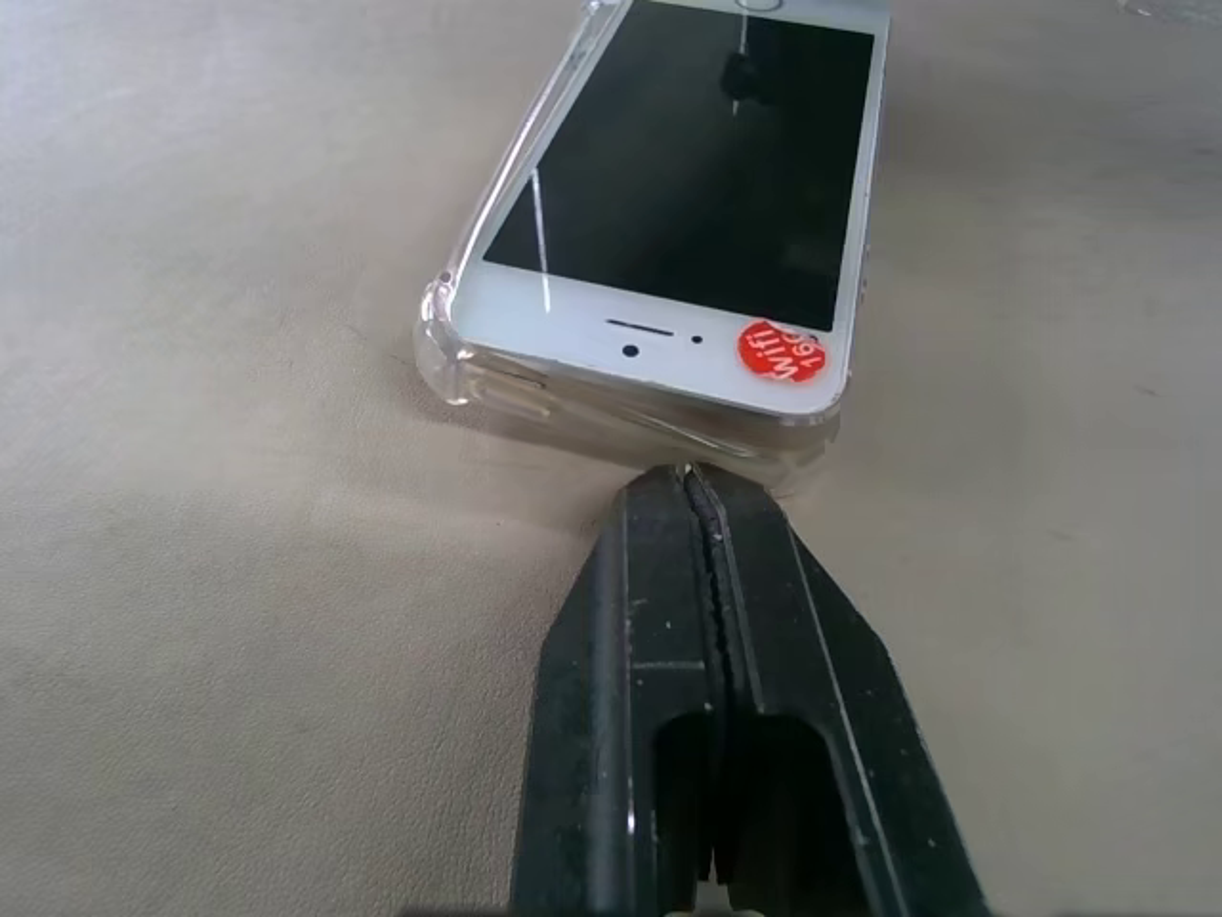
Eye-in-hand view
What is the maximum extent of the small red round sticker? Report lengths in inches.
=> In the real world, the longest dimension of the small red round sticker is about 0.5 inches.
